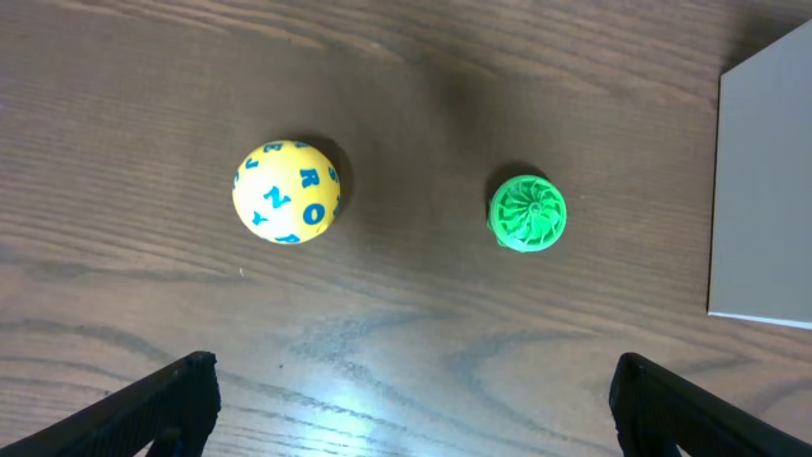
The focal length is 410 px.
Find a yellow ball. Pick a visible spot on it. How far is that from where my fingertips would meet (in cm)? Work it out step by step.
Where the fingertips would meet: pixel (404, 375), depth ≈ 9.5 cm
Yellow ball: pixel (286, 194), depth ≈ 23.5 cm
Forward = object depth - fingertip depth = 23.5 - 9.5 = 14.0 cm
Right of the fingertips ≈ -6.9 cm
Down from the fingertips ≈ -5.3 cm
Total distance = √(forward² + right² + down²) = √(14.0² + (-6.9)² + (-5.3)²) = 16.5 cm
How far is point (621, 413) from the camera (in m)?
0.091
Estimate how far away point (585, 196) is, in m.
0.305
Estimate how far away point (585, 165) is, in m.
0.308
